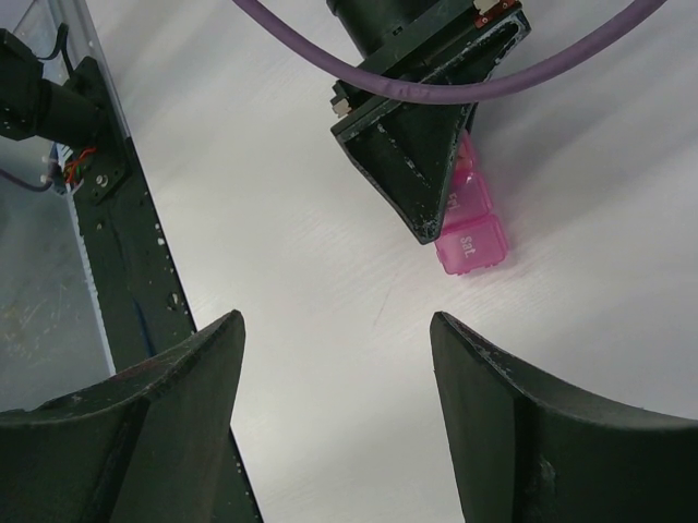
As seen in the photo, which lies farther from the camera: the spot at pixel column 107, row 242 or the spot at pixel column 553, row 316?
the spot at pixel column 107, row 242

Is distance camera to the spot at pixel column 131, row 422 smaller than 4.1 centimeters? Return a boolean.
false

Please determine how far apart the spot at pixel column 131, row 422 and the spot at pixel column 636, row 165 are. In centimetres, please.
27.6 centimeters

Give me the depth of the spot at pixel column 394, row 70. In centimetres, please.
20.3 centimeters

